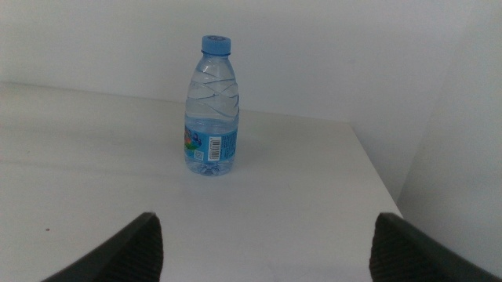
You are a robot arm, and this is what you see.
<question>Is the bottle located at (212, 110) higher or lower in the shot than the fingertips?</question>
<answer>higher</answer>
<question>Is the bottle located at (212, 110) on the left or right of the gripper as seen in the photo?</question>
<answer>left</answer>
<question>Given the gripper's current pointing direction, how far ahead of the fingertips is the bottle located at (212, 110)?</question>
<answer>30.3 centimeters</answer>
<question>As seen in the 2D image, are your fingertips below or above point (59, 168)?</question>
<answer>below</answer>
